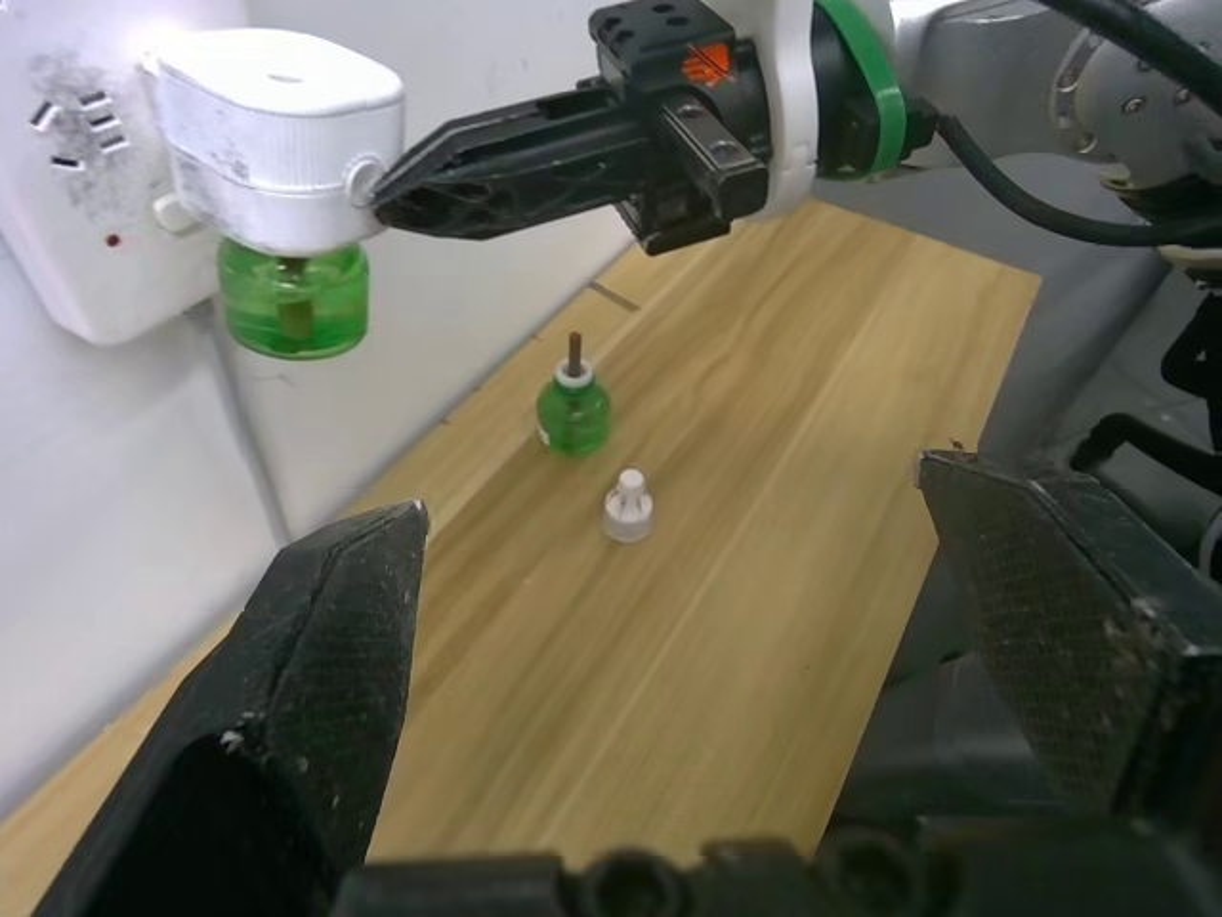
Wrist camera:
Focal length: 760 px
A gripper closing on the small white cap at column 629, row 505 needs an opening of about 2.4 cm.
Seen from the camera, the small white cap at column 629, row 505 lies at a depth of 38.7 cm.
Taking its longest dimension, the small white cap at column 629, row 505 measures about 3.8 cm.
